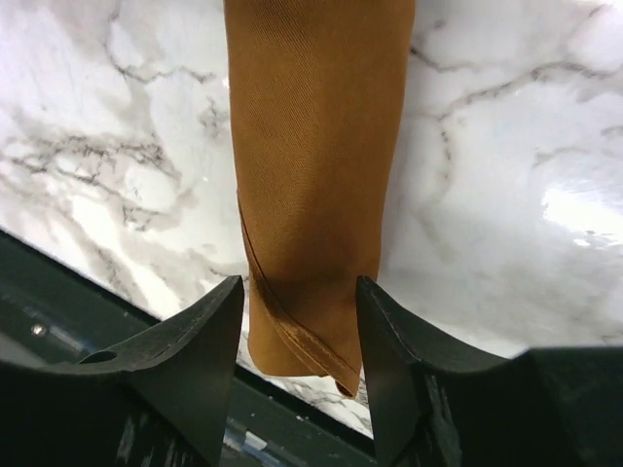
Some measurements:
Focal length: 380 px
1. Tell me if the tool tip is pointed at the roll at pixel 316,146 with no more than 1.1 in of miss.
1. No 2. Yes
1.
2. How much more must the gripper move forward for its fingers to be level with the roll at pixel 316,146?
13 mm
